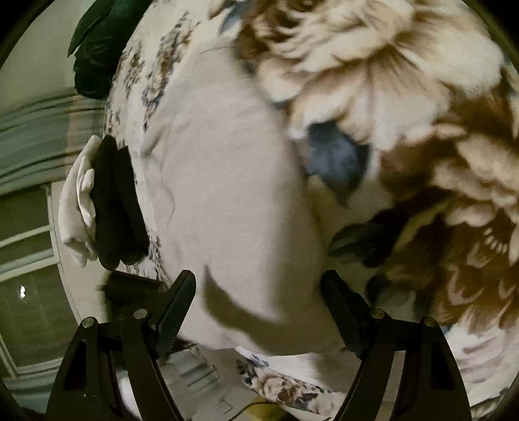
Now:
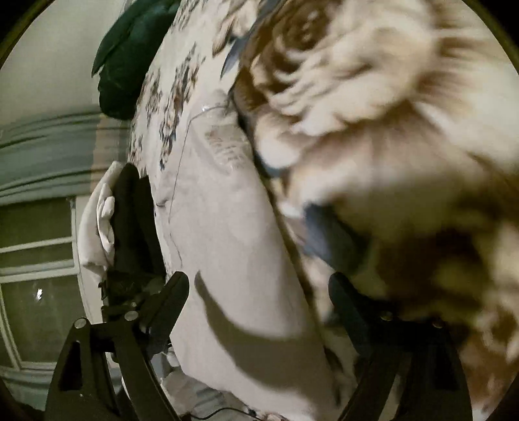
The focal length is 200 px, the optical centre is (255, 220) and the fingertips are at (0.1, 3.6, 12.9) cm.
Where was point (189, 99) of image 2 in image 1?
[182, 58]
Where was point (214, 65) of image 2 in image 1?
[211, 27]
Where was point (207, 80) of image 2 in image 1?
[203, 39]
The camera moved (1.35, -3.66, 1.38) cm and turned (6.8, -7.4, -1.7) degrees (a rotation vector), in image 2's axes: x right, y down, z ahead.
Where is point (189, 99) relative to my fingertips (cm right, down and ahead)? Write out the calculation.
Match in image 1: (182, 58)
Lens distortion: too large to triangulate
Depth ≈ 24.0 cm
Right of the camera ≈ -9.5 cm
Down from the camera ≈ -17.6 cm
Offset = (right, down, depth) - fingertips = (-9.5, -17.6, 24.0) - (0.1, 3.6, 12.9) = (-9.6, -21.2, 11.1) cm
Between the fingers? no
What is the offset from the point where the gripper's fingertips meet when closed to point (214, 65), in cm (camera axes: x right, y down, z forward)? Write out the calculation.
Match in image 1: (211, 27)
Lens distortion: too large to triangulate
Depth ≈ 17.3 cm
Right of the camera ≈ -4.6 cm
Down from the camera ≈ -17.5 cm
Offset = (right, down, depth) - fingertips = (-4.6, -17.5, 17.3) - (0.1, 3.6, 12.9) = (-4.7, -21.1, 4.4) cm
Between the fingers? no
